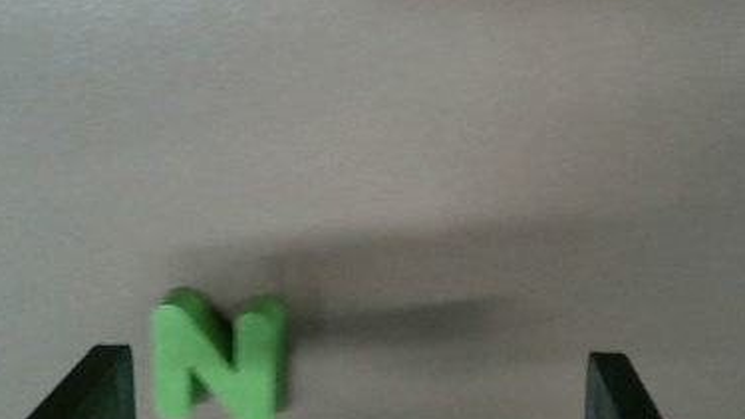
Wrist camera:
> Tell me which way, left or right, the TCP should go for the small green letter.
Left
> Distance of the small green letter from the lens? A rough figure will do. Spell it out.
Seven inches
